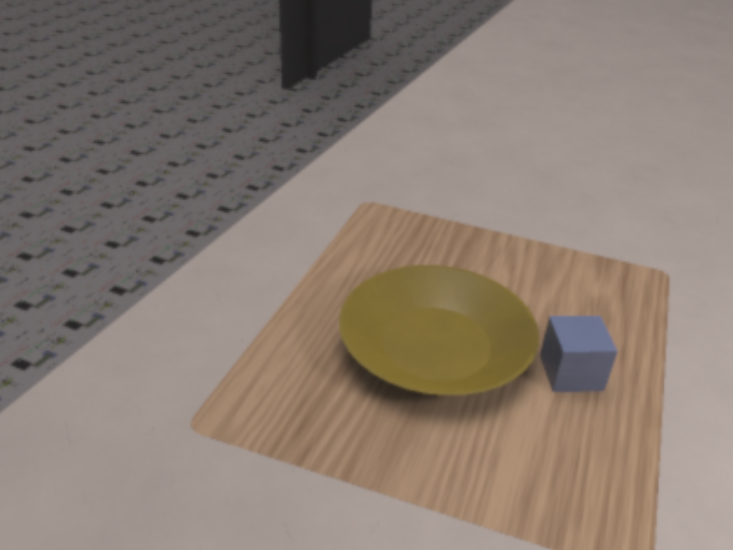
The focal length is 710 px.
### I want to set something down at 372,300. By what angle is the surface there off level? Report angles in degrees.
~34 deg

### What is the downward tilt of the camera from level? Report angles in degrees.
~36 deg

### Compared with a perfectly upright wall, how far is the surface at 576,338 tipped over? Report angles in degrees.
~90 deg

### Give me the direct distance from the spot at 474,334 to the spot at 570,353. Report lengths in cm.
~8 centimetres

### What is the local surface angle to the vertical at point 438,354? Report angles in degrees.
~90 deg

